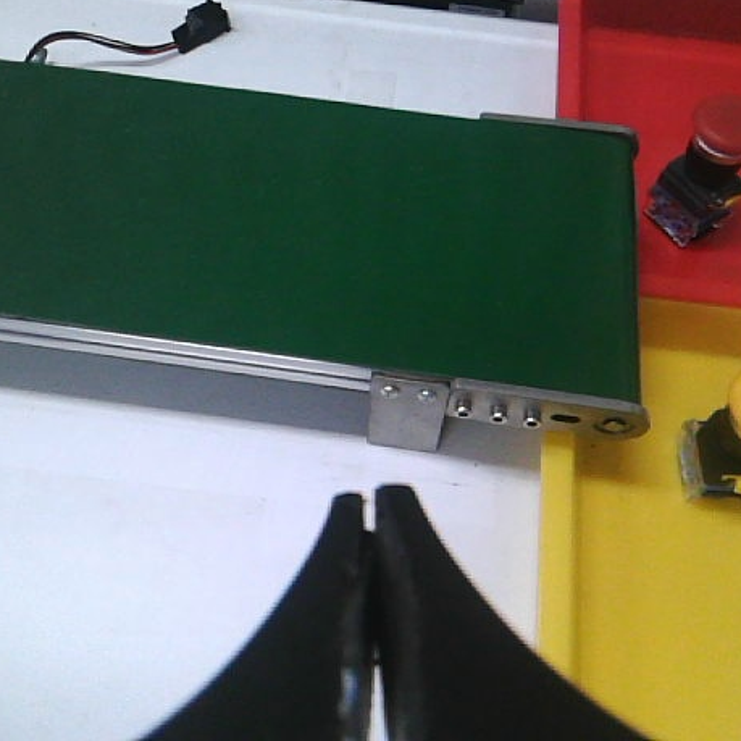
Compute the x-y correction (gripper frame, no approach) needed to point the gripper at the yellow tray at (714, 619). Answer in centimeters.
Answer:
14.5cm right, 16.0cm down
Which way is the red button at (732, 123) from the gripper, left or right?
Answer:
right
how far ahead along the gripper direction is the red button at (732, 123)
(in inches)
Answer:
about 11.7in
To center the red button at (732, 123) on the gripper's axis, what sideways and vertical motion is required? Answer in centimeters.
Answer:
17.6cm right, 3.2cm up
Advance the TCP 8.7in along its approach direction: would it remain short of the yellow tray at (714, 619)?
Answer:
no
